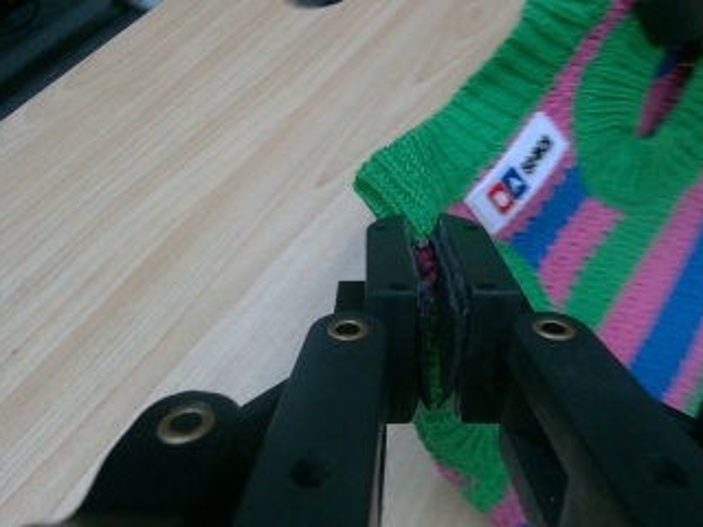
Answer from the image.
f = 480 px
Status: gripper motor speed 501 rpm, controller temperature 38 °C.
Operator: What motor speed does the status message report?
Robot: 501 rpm
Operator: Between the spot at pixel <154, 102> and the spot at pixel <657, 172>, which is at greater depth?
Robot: the spot at pixel <154, 102>
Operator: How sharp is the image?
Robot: It is rather soft and low in detail, so the small print is hard to read.
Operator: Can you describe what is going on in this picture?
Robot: A black gripper is pinching the edge of a small knitted item with green, pink and blue stripes. The item lies on a light wood-grain surface and has green ribbed edging and a white label. There is a dark area in the top left corner, beyond the surface.
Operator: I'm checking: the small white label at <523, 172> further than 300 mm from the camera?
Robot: no
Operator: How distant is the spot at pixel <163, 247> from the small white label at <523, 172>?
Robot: 150 mm
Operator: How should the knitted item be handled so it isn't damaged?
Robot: Hold it gently and lift it slowly so the yarn doesn't snag or stretch.
